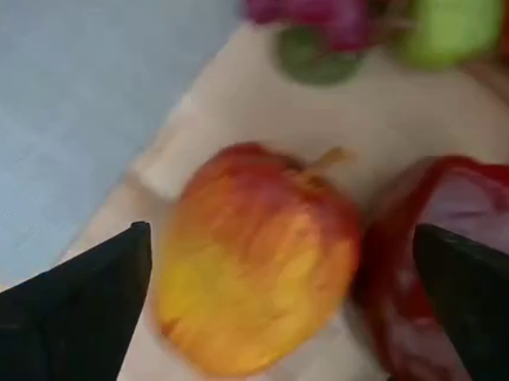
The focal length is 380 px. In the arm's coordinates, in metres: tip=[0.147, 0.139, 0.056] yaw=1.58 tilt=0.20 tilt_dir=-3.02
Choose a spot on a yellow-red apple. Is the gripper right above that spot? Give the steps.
Yellow-red apple: at (252, 258)
Where the gripper would land: (286, 222)
Offset right in the image ≈ -0.011 m
Offset up in the image ≈ -0.012 m
Image right, in the arm's axes = (cos(yaw), sin(yaw)) = (cos(1.58), sin(1.58)) = (-0.009, 1.000)
Image up, in the arm's axes = (-sin(yaw), cos(yaw)) = (-1.000, -0.009)
Move = offset right * image right + offset up * image up = -0.011 * (-0.009, 1.000) + (-0.012) * (-1.000, -0.009) = (0.012, -0.011) m
Target = tip + move = (0.147, 0.139) + (0.012, -0.011) = (0.159, 0.128) m
Distance to move = sqrt(0.012^2 + (-0.011)^2) = 0.016 m
Lined up (within 0.02 m)? 0.016 < 0.02, so yes
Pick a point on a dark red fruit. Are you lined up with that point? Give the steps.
Dark red fruit: at (481, 208)
Where the gripper would land: (286, 222)
Offset right in the image ≈ 0.071 m
Offset up in the image ≈ 0.001 m
Image right, in the arm's axes = (cos(yaw), sin(yaw)) = (cos(1.58), sin(1.58)) = (-0.009, 1.000)
Image up, in the arm's axes = (-sin(yaw), cos(yaw)) = (-1.000, -0.009)
Move = offset right * image right + offset up * image up = 0.071 * (-0.009, 1.000) + 0.001 * (-1.000, -0.009) = (-0.002, 0.071) m
Target = tip + move = (0.147, 0.139) + (-0.002, 0.071) = (0.145, 0.210) m
Distance to move = sqrt((-0.002)^2 + 0.071^2) = 0.071 m
Lined up (within 0.02 m)? 0.071 >= 0.02, so no
